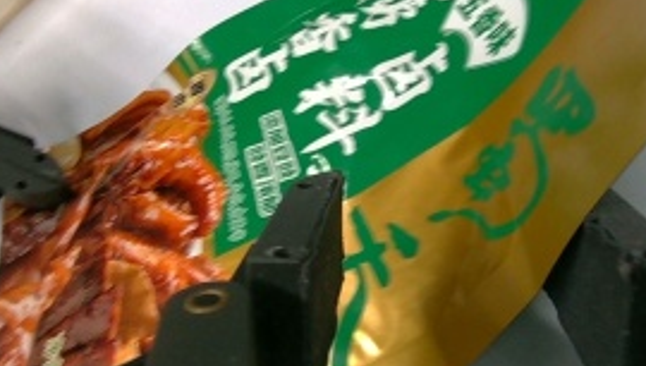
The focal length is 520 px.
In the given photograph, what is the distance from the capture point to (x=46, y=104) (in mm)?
270

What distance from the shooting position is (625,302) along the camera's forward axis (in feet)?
0.22

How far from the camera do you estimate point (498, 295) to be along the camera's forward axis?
0.387ft

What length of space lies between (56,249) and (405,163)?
5.08 inches

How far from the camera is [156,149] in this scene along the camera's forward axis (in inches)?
7.63

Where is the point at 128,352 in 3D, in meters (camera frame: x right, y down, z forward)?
(-0.054, 0.048, 0.155)

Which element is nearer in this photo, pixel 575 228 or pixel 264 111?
pixel 575 228

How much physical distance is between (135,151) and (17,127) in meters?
0.11

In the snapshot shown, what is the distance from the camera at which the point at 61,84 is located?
27.4 cm

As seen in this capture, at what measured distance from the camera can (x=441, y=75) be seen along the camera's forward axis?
161 millimetres

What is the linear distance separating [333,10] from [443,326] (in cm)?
12.2

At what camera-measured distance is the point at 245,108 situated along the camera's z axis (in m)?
0.18

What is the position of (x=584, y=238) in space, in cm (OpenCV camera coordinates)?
(4.2, 0.9, 7.9)

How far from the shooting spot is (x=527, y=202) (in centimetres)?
11.7

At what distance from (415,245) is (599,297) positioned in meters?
0.06

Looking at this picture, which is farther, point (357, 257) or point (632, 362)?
point (357, 257)

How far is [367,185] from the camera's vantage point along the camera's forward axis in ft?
0.50

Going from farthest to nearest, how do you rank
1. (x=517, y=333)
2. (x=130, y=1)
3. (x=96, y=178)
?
(x=130, y=1)
(x=96, y=178)
(x=517, y=333)

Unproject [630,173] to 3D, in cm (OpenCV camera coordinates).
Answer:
(7.9, -0.2, 12.5)

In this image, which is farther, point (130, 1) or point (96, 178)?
point (130, 1)

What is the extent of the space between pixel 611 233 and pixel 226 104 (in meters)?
0.14

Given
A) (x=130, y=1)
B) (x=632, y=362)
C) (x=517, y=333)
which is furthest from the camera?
(x=130, y=1)

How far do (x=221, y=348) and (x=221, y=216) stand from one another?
10.3cm
